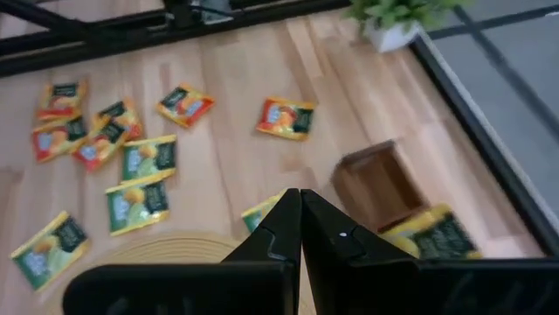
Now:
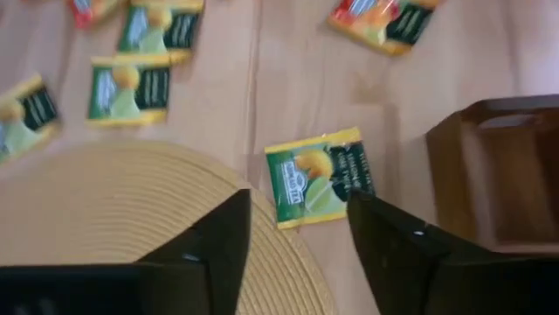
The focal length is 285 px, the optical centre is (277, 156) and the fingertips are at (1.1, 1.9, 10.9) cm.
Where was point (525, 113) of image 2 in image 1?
[367, 156]
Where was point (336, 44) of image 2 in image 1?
[265, 141]
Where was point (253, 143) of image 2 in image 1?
[232, 214]
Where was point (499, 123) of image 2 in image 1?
[360, 164]
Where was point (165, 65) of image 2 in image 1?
[159, 180]
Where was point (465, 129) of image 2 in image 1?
[343, 172]
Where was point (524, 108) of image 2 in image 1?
[365, 155]
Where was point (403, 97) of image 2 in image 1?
[311, 162]
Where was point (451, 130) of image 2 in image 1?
[338, 175]
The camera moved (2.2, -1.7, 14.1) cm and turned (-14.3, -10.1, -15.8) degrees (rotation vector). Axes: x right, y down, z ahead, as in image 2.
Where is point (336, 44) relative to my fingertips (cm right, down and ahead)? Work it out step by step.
Match in image 1: (265, 141)
Lens distortion: small
With the camera's turn undone = (265, 141) rotated by (14.3, 10.1, 15.8) degrees = (331, 72)
Shift in y = 72 − 44 = 28 px
Pixels from centre = 72 − 156 = -84 px
Depth = (focal length × move down − pixels from centre × move ahead) / shift = (285 × (-1.7) − (-84) × 14.1) / 28 = (-484.5 − (-1184.4)) / 28 = 699.9 / 28 = 25.0 cm
Right of the camera = (x − centre x) × depth / focal length = (336 − 277) × 25.0 / 285 = 5.2 cm
Down from the camera = (y − centre y) × depth / focal length = (44 − 156) × 25.0 / 285 = -9.8 cm
Offset = (right, down, depth) − fingertips = (5.2, -9.8, 25.0) − (1.1, 1.9, 10.9) = (4.1, -11.7, 14.1) cm
Would the fingertips close on that exact spot? no
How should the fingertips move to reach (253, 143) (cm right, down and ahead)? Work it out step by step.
Match in image 1: (232, 214)
Lens distortion: small
With the camera's turn undone = (232, 214) rotated by (14.3, 10.1, 15.8) degrees = (279, 135)
Shift in x = 279 − 253 = 26 px
Pixels from centre = 279 − 277 = 2 px
Depth = (focal length × move right − pixels from centre × move ahead) / shift = (285 × 2.2 − 2 × 14.1) / 26 = (627 − 28.2) / 26 = 598.8 / 26 = 23.0 cm
Right of the camera = (x − centre x) × depth / focal length = (253 − 277) × 23.0 / 285 = -1.9 cm
Down from the camera = (y − centre y) × depth / focal length = (143 − 156) × 23.0 / 285 = -1.0 cm
Offset = (right, down, depth) − fingertips = (-1.9, -1.0, 23.0) − (1.1, 1.9, 10.9) = (-3.0, -2.9, 12.1) cm
Would the fingertips close on that exact spot? no
